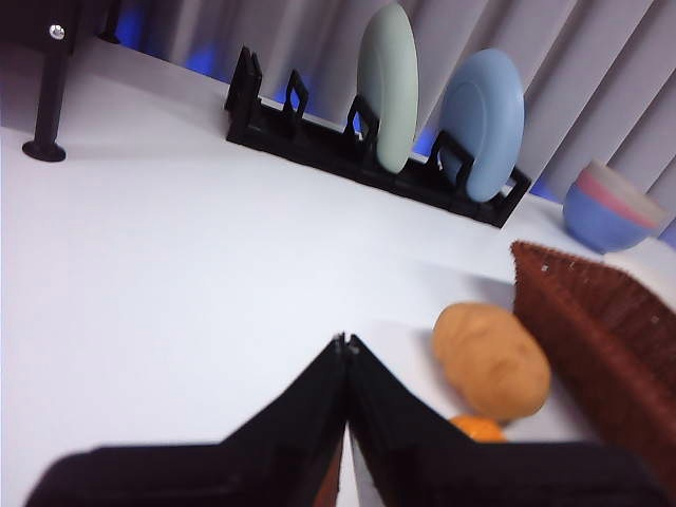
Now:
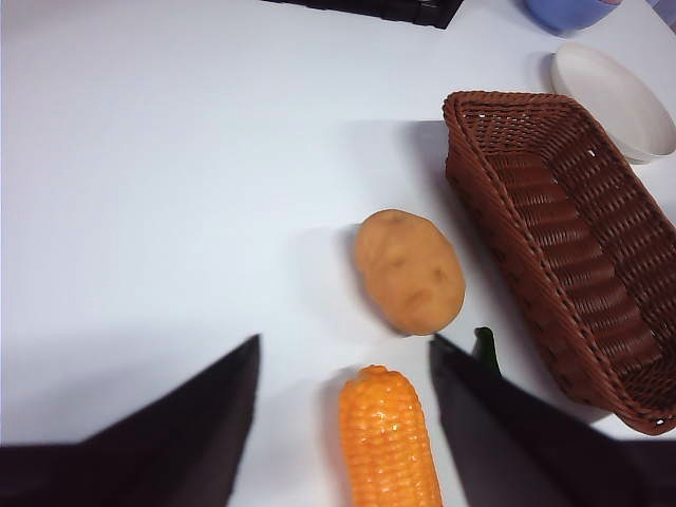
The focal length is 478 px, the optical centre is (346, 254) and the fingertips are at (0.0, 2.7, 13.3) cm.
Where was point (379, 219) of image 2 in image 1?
[459, 305]
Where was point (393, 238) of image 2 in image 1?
[475, 313]
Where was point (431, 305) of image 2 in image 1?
[517, 375]
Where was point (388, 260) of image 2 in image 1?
[470, 331]
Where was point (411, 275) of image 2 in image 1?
[495, 341]
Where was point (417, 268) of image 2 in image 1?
[501, 338]
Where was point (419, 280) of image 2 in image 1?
[504, 349]
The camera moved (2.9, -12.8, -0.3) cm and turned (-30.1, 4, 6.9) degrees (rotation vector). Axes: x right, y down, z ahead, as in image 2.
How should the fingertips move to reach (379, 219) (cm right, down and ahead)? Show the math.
Match in image 1: (459, 305)
Lens distortion: small
With the camera's turn undone = (459, 305) rotated by (30.1, -4, -6.9) degrees = (422, 29)
Disparity in y = 29 - 219 = -190 px
Pixels from centre = 29 - 254 = -225 px
Depth = (focal length · move down - pixels from centre · move ahead) / disparity = (478 · (-12.8) - (-225) · (-0.3)) / (-190) = (-6118.4 - 67.5) / (-190) = -6185.9 / (-190) = 32.6 cm
Right of the camera = (x - centre x) · depth / focal length = (379 - 346) · 32.6 / 478 = 2.3 cm
Down from the camera = (y - centre y) · depth / focal length = (219 - 254) · 32.6 / 478 = -2.4 cm
From the fingertips = (right, down, depth) - fingertips = (2.3, -2.4, 32.6) - (0.0, 2.7, 13.3) = (2.3, -5.1, 19.3) cm
Between the fingers? no
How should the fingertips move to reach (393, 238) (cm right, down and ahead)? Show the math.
Match in image 1: (475, 313)
Lens distortion: small
With the camera's turn undone = (475, 313) rotated by (30.1, -4, -6.9) degrees = (439, 36)
Disparity in y = 36 - 238 = -202 px
Pixels from centre = 36 - 254 = -218 px
Depth = (focal length · move down - pixels from centre · move ahead) / disparity = (478 · (-12.8) - (-218) · (-0.3)) / (-202) = (-6118.4 - 65.4) / (-202) = -6183.8 / (-202) = 30.6 cm
Right of the camera = (x - centre x) · depth / focal length = (393 - 346) · 30.6 / 478 = 3.0 cm
Down from the camera = (y - centre y) · depth / focal length = (238 - 254) · 30.6 / 478 = -1.0 cm
From the fingertips = (right, down, depth) - fingertips = (3.0, -1.0, 30.6) - (0.0, 2.7, 13.3) = (3.0, -3.7, 17.3) cm
Between the fingers? no
